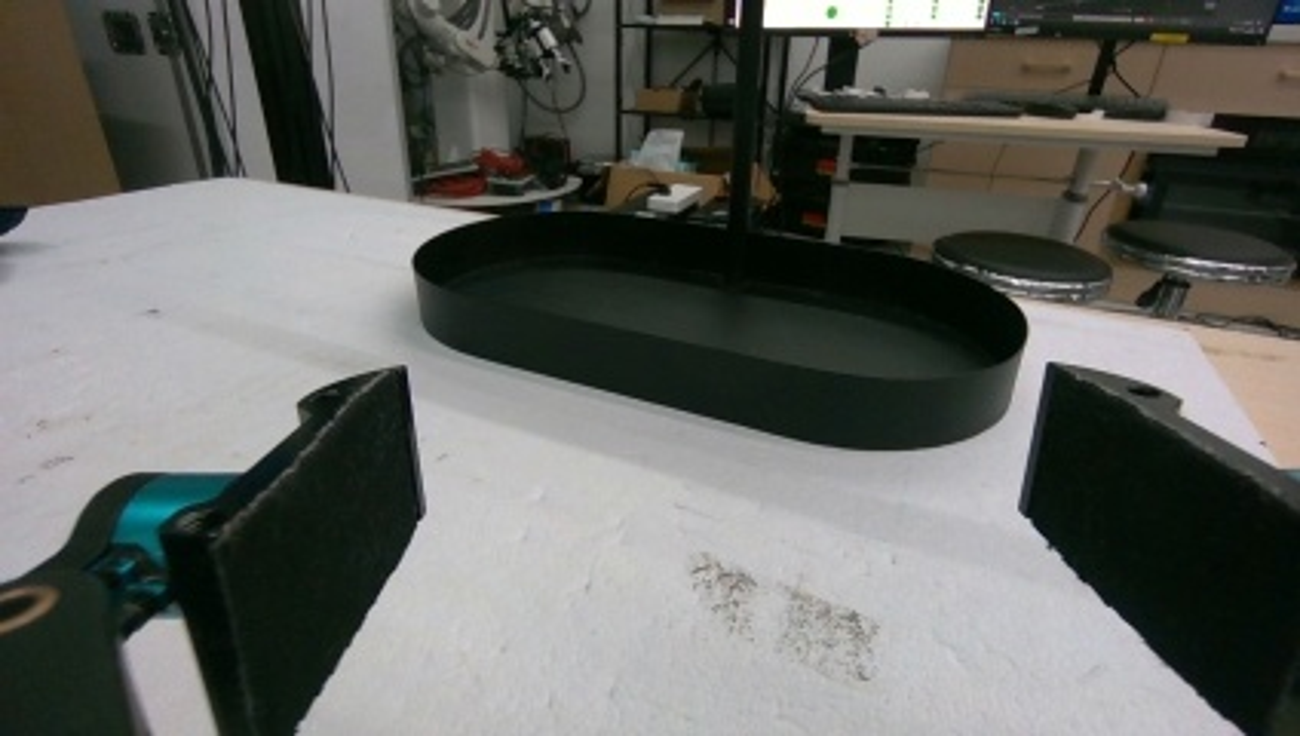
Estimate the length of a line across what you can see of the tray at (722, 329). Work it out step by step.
Actual size ≈ 28.0 cm
Edges: (416, 272), (1014, 376)
Apparent size = √((1014 - 416)² + (376 - 272)²) = 607 px
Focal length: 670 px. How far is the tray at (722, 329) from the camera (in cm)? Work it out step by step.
Distance from the camera = focal length · actual size / apparent size = 670 · 28.0 / 607 = 30.9 cm
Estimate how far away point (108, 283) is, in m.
0.38
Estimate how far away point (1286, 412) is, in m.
0.28
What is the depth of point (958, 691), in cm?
15.0
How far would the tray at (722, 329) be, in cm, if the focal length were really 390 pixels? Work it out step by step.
Distance from the camera = focal length · actual size / apparent size = 390 · 28.0 / 607 = 18.0 cm
